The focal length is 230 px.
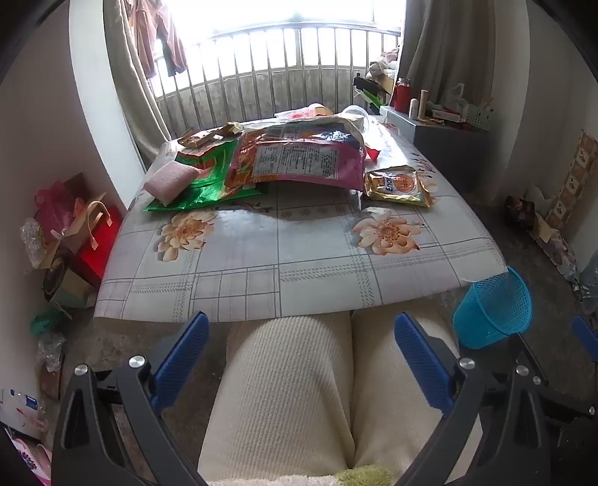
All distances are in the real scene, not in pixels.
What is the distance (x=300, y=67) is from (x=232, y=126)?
1687 mm

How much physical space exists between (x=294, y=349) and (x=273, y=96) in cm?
223.1

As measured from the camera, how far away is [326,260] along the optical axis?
251 millimetres

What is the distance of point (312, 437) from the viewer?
0.472 feet

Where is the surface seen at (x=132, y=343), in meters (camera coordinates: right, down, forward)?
(-0.639, 0.347, 0.656)

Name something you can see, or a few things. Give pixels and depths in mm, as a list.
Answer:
- big pink-and-orange bag [299,157]: 308 mm
- green foil bag [203,190]: 362 mm
- flowered table [262,262]: 256 mm
- small gold packet [400,187]: 325 mm
- pink sponge [170,180]: 344 mm

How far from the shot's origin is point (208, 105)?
1.747m

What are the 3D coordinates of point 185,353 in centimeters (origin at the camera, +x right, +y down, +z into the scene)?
(-4.8, 4.2, 8.2)

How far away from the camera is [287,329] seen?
203 millimetres

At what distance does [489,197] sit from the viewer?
3.353ft

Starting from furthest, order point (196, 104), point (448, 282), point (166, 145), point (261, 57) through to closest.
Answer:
1. point (196, 104)
2. point (261, 57)
3. point (166, 145)
4. point (448, 282)

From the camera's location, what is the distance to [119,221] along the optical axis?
894mm

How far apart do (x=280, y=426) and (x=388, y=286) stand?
168mm

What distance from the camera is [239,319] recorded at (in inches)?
8.31

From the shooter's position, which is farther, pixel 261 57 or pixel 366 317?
pixel 261 57

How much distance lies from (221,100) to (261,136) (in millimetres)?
1990

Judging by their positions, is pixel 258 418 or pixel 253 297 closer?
pixel 258 418

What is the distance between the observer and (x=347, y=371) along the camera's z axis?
0.210 meters
